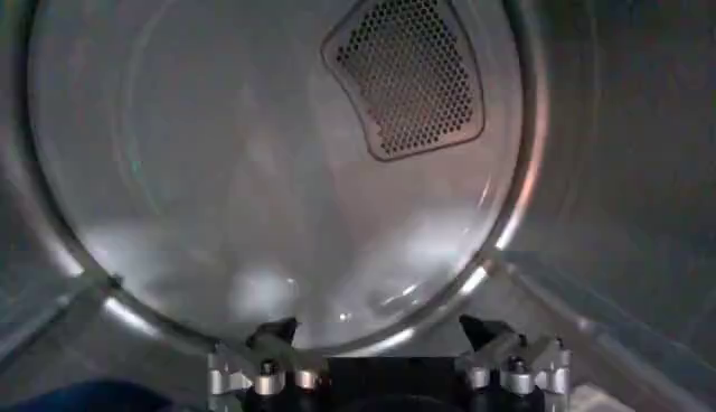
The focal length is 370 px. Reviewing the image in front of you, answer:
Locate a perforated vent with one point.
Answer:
(412,72)

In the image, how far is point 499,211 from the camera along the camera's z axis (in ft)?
1.65

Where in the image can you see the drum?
(257, 190)
